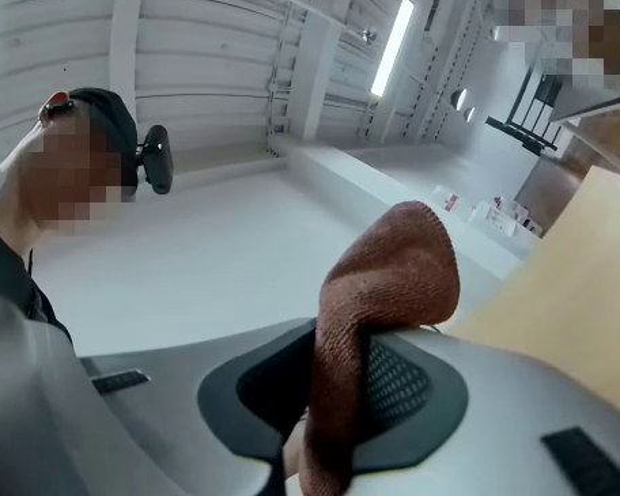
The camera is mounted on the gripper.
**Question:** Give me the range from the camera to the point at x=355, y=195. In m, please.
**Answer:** 1.317 metres.

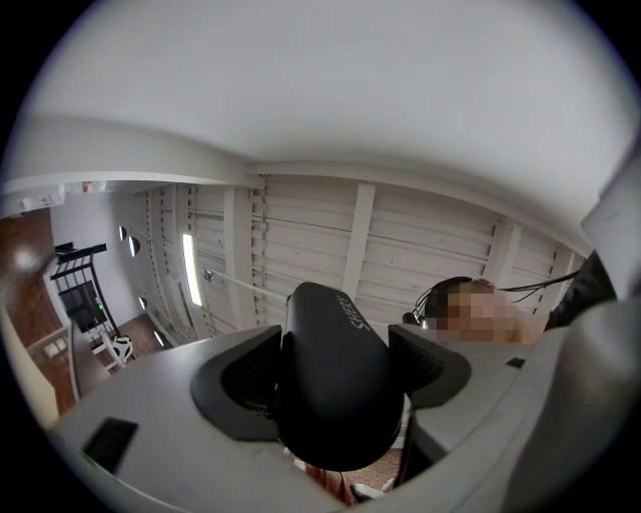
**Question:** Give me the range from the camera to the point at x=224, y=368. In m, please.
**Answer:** 0.052 metres.

